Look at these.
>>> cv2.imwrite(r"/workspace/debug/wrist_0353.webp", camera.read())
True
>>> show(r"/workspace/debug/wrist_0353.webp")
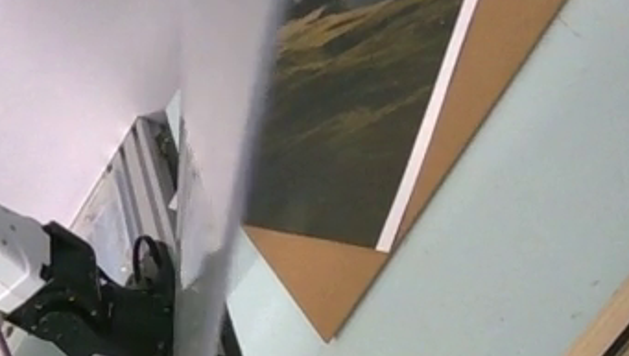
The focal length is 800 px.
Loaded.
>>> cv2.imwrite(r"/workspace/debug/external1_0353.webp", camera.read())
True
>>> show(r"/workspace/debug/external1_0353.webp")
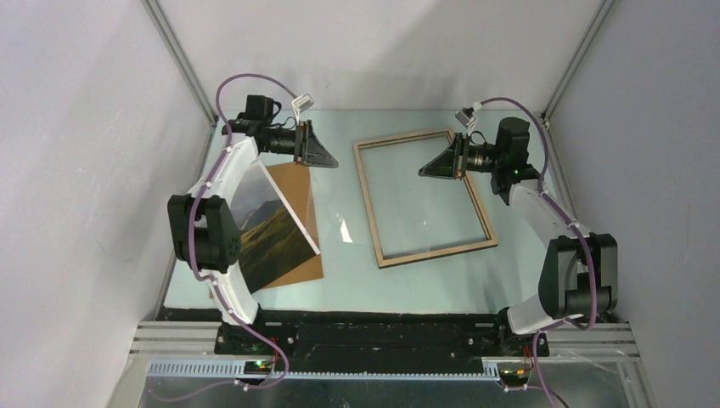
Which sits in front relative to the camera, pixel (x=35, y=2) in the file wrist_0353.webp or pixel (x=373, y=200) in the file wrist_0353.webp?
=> pixel (x=373, y=200) in the file wrist_0353.webp
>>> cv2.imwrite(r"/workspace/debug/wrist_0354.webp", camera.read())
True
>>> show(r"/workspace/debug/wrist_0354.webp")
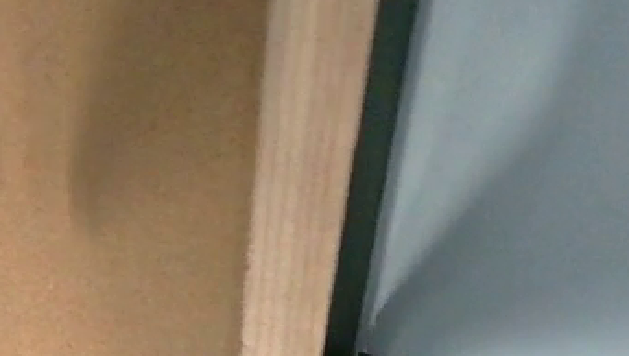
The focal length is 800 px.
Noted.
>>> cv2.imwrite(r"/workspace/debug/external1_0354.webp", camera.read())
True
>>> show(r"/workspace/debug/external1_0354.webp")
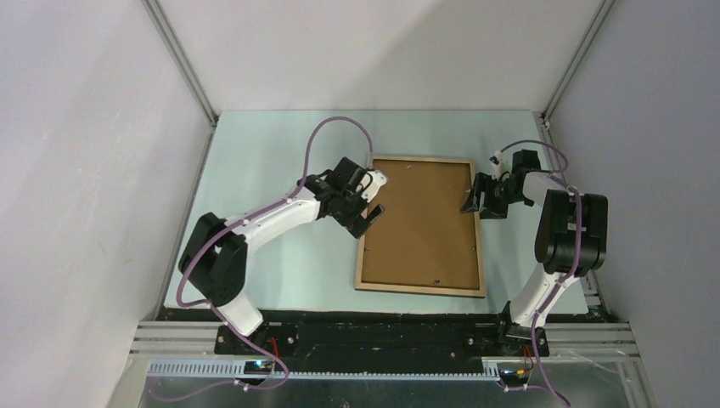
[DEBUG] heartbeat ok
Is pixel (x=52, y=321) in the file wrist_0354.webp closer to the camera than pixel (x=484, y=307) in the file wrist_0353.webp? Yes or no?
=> yes
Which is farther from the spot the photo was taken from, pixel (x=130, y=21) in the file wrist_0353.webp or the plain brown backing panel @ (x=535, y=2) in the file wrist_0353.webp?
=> pixel (x=130, y=21) in the file wrist_0353.webp
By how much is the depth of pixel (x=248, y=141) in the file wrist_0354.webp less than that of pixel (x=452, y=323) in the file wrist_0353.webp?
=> 317 mm
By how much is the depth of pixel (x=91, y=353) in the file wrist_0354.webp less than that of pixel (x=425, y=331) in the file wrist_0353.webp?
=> 294 mm
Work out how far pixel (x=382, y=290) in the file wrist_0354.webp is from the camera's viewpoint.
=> 145 mm
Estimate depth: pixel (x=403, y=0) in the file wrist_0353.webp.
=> 596 mm
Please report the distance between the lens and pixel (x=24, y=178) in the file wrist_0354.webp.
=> 158 mm
